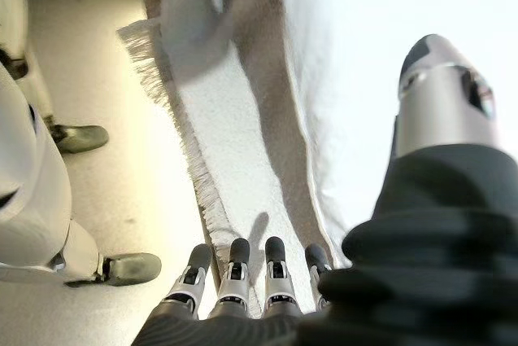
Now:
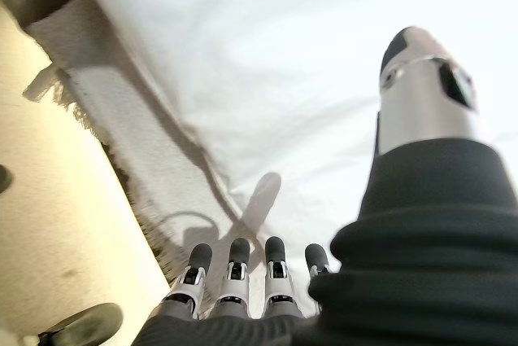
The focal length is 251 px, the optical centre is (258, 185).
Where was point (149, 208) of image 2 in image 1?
[209, 179]
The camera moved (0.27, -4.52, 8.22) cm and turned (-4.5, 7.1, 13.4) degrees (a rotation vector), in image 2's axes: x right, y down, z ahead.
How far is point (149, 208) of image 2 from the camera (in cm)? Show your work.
In image 1: (209, 179)
Lens distortion: small
With the camera's turn undone = (209, 179) rotated by (4.5, -7.1, -13.4) degrees = (173, 175)
Disparity in y = 175 - 208 = -33 px
Pixels from centre = 175 - 185 = -10 px
Depth = (focal length * move down - pixels from centre * move ahead) / disparity = (251 * (-4.52) - (-10) * 8.22) / (-33) = (-1134.52 - (-82.2)) / (-33) = -1052.32 / (-33) = 31.9 cm
